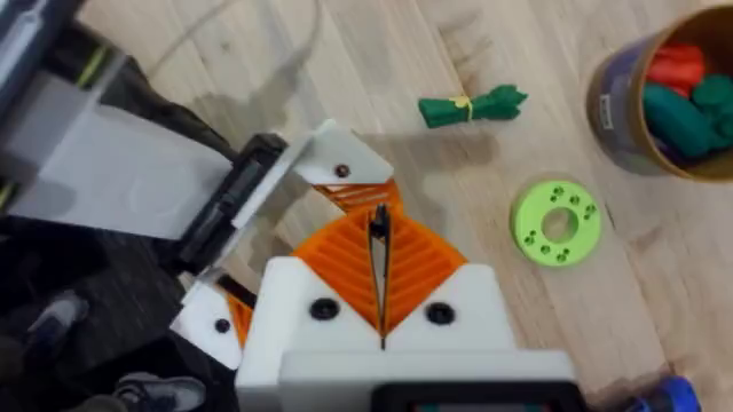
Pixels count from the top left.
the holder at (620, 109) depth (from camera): 0.361 m.
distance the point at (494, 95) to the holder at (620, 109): 0.109 m.
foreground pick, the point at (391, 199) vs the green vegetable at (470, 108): The point at (391, 199).
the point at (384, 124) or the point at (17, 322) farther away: The point at (17, 322).
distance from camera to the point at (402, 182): 0.439 m.
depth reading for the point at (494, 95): 0.409 m.
